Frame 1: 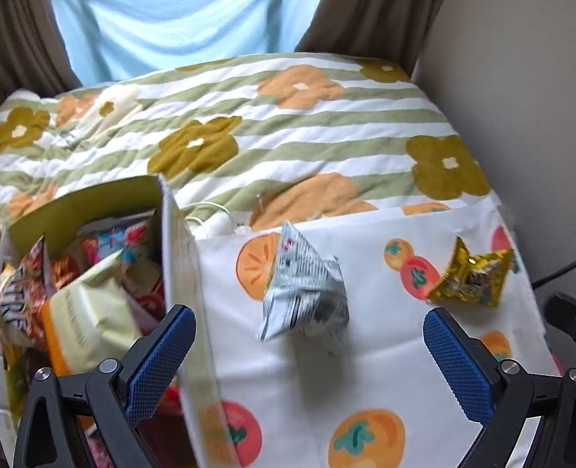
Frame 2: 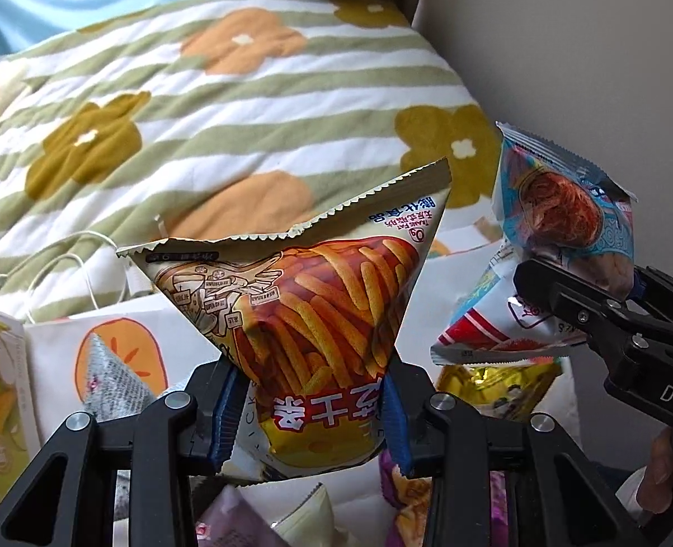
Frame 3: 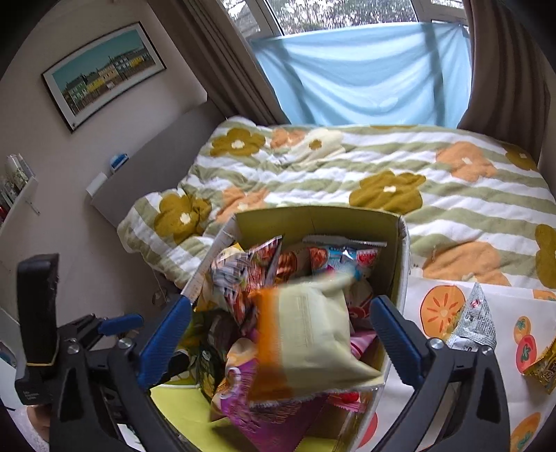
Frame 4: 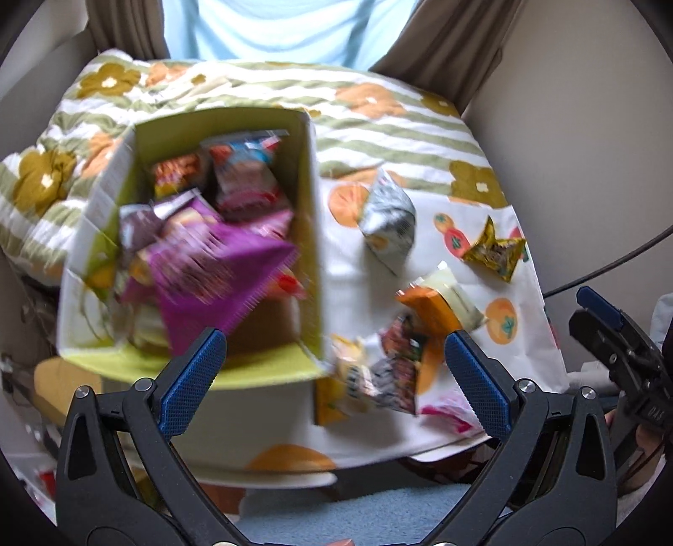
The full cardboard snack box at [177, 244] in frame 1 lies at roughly 0.227 m from the camera.
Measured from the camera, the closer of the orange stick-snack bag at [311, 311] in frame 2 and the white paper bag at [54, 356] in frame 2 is the orange stick-snack bag.
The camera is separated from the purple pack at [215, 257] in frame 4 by 0.183 m.
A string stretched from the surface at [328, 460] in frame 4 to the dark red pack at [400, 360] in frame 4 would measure 0.145 m.
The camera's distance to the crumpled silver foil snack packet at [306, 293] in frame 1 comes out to 0.229 m.
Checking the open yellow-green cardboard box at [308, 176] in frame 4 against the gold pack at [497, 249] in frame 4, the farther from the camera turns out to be the gold pack.
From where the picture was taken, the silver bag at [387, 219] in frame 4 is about 0.298 m away.
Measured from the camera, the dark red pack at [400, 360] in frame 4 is 0.241 m away.
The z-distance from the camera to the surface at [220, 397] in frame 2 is 0.081 m.
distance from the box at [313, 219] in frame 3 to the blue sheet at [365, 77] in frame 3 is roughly 1.205 m
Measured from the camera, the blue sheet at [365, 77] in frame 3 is 0.907 m away.
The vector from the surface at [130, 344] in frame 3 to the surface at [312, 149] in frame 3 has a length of 1.000 m.
